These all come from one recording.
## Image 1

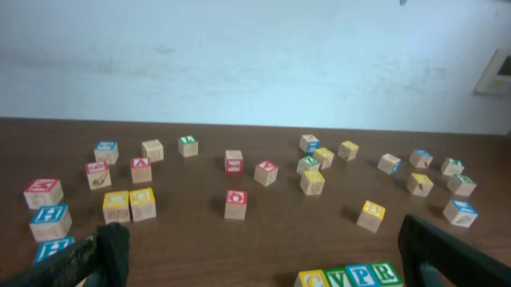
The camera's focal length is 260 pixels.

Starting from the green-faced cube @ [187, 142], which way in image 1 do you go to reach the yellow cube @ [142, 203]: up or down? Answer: Down
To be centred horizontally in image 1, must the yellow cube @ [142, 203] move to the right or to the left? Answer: Right
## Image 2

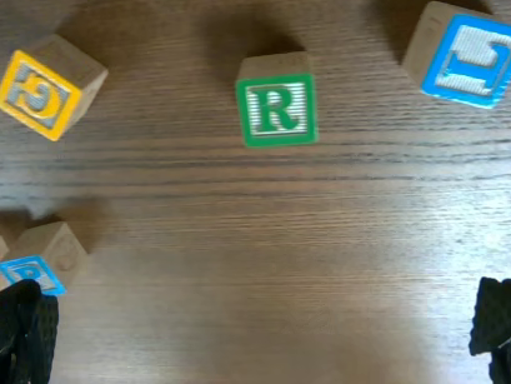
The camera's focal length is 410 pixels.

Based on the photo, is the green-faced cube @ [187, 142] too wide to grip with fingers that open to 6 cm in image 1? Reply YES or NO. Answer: NO
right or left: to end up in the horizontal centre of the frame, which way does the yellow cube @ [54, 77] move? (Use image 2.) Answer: Right
